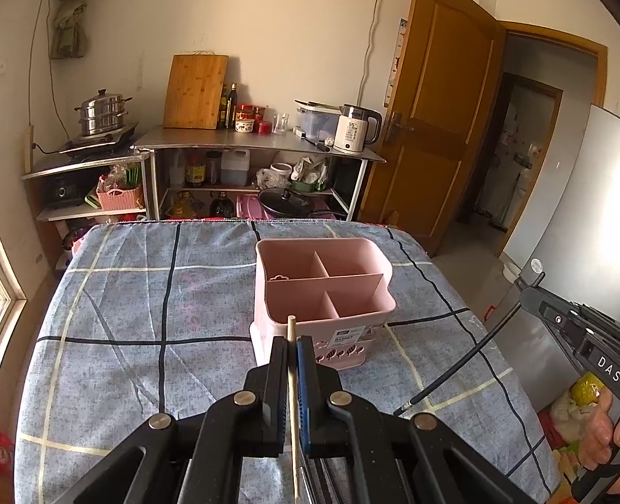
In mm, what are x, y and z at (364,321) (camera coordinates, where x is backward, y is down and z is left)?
(-285, 75, -59)

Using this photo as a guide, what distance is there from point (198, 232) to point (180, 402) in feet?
1.144

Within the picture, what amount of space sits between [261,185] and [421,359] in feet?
4.424

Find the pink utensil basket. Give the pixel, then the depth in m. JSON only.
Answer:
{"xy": [324, 300], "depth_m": 0.304}

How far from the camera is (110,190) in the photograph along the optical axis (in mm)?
985

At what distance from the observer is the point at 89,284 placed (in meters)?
0.344

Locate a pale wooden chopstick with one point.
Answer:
(293, 411)

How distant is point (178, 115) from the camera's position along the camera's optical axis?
48.78 inches

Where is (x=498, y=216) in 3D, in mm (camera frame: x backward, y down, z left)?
(-3294, -568, -2774)

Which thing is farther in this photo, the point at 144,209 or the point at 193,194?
the point at 193,194

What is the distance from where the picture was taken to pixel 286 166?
1.608m

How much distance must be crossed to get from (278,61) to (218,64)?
0.342 m

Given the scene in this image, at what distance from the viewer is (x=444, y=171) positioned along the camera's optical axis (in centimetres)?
159.3

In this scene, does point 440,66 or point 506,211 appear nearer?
point 440,66

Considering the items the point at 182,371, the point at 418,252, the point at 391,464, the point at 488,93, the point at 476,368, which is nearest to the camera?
the point at 391,464

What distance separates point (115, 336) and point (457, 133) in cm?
187.8

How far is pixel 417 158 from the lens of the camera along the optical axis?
4.869 feet

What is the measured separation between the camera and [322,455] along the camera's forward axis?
0.200 ft

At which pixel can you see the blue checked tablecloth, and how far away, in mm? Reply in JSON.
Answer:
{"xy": [119, 318], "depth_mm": 313}

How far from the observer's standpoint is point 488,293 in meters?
1.922
